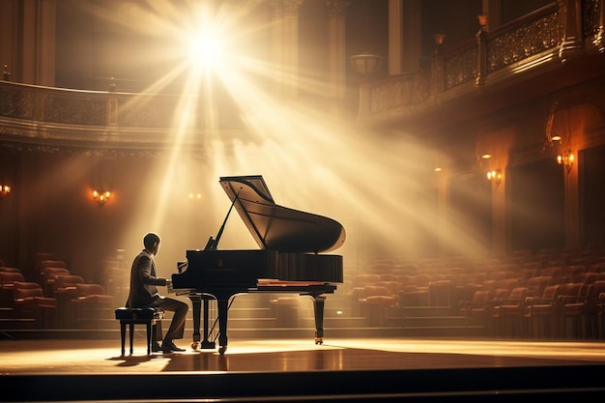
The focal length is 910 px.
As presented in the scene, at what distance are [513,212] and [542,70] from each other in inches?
139

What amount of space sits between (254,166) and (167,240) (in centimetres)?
238

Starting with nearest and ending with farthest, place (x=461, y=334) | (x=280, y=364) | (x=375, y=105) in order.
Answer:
(x=280, y=364)
(x=461, y=334)
(x=375, y=105)

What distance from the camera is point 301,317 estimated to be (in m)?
12.1

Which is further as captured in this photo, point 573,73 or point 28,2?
point 28,2

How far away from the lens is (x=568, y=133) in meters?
13.7

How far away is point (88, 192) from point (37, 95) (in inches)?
90.4

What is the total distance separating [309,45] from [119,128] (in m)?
4.96

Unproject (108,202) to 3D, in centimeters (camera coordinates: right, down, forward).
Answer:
(-377, 2, 1766)

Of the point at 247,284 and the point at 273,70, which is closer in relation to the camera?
the point at 247,284

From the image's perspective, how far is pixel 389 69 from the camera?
17.6 metres

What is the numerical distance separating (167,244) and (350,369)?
43.8ft

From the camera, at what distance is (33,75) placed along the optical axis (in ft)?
56.4

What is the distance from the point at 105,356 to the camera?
23.4ft

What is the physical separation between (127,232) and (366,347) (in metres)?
10.3

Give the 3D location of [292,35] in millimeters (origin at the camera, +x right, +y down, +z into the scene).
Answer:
(-211, -3450, 18812)

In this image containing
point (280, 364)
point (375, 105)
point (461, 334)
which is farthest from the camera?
point (375, 105)

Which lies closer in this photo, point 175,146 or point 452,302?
point 452,302

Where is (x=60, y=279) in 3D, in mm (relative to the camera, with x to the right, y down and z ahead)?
(-3334, 1078, 12484)

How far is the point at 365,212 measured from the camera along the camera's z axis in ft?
60.2

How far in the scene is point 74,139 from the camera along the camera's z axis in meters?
16.2

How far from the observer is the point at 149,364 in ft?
19.4

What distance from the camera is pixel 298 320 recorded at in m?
12.1
